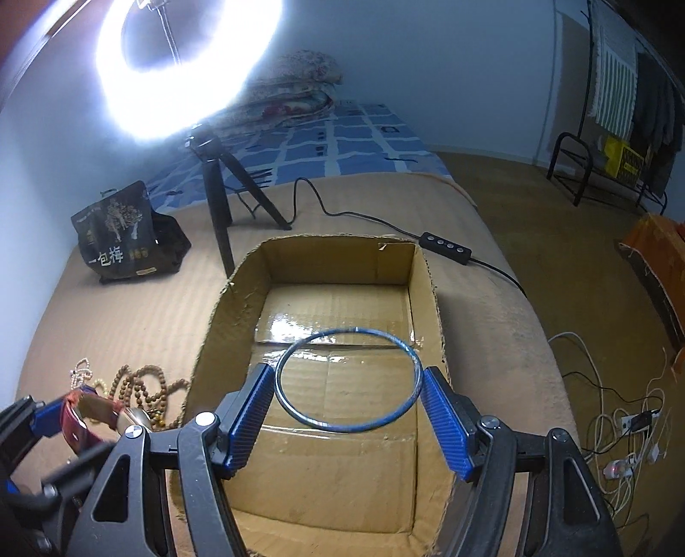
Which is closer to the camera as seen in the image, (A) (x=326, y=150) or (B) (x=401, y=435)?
(B) (x=401, y=435)

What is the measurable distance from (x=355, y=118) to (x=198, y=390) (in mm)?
1095

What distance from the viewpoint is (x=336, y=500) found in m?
0.154

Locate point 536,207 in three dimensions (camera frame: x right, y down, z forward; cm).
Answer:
(95.3, -45.3, 99.8)

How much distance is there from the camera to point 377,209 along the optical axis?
0.395 m

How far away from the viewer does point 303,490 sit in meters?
0.161

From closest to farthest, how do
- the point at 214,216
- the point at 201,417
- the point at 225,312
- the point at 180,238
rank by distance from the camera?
the point at 201,417 → the point at 225,312 → the point at 214,216 → the point at 180,238

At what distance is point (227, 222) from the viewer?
1.309 ft

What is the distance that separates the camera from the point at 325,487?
0.162m

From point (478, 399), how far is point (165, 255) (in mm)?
423

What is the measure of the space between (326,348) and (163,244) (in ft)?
0.920

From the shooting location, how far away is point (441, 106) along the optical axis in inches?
46.01

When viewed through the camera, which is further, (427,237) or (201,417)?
(427,237)

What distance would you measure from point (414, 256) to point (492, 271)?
133 millimetres

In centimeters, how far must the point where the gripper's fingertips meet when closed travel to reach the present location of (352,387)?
9.5

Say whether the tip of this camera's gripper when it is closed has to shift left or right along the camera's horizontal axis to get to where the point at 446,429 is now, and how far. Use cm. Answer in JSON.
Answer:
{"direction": "right", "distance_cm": 3.4}

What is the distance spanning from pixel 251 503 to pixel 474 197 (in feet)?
4.182

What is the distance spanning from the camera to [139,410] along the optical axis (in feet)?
0.656

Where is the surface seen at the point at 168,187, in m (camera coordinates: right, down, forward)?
(-0.538, -0.341, 0.624)

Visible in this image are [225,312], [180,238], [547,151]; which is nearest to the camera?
[225,312]

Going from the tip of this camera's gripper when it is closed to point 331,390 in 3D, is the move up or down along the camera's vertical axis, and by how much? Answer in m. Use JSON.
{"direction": "down", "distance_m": 0.041}

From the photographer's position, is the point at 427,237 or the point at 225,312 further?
the point at 427,237

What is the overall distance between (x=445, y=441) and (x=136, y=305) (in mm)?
416

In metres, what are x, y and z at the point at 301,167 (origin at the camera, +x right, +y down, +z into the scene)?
(-0.101, -0.308, 0.560)

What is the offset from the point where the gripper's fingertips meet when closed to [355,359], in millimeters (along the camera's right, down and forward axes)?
(9, 18, 103)

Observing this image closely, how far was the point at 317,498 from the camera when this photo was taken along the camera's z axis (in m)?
0.156

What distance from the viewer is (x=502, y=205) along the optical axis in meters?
1.003
